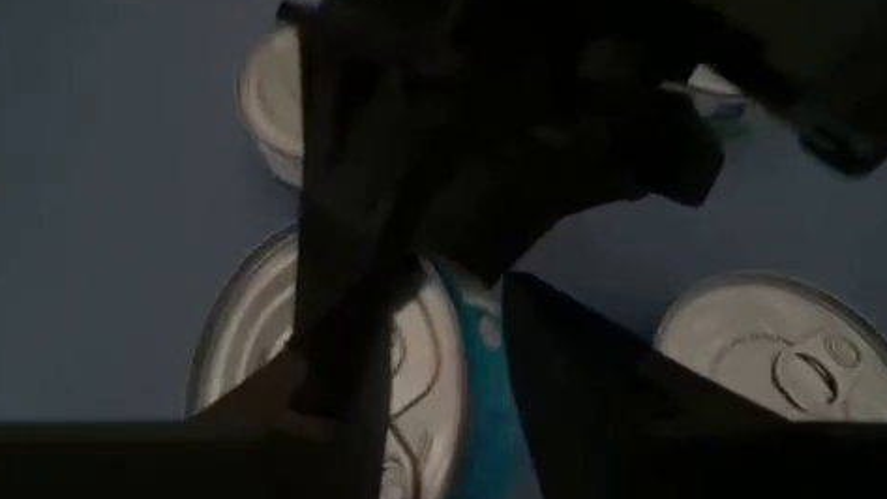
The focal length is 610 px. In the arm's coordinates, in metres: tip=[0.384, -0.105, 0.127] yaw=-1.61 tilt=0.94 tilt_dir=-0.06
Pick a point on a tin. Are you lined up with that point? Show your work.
Tin: pixel (756, 331)
Going straight down, the gripper lands at: (421, 448)
Error right in the picture ≈ 0.112 m
Error up in the picture ≈ 0.030 m
Picture right, in the arm's axes = (cos(yaw), sin(yaw)) = (cos(-1.61), sin(-1.61)) = (-0.039, -0.999)
Picture up, in the arm's axes = (-sin(yaw), cos(yaw)) = (0.999, -0.039)
Move = error right × picture right + error up × picture up = 0.112 × (-0.039, -0.999) + 0.030 × (0.999, -0.039) = (0.026, -0.113) m
Target = tip + move = (0.384, -0.105) + (0.026, -0.113) = (0.410, -0.218) m
Distance to move = √(0.026² + (-0.113)²) = 0.116 m
Lined up (within 0.02 m)? 0.116 ≥ 0.02, so no
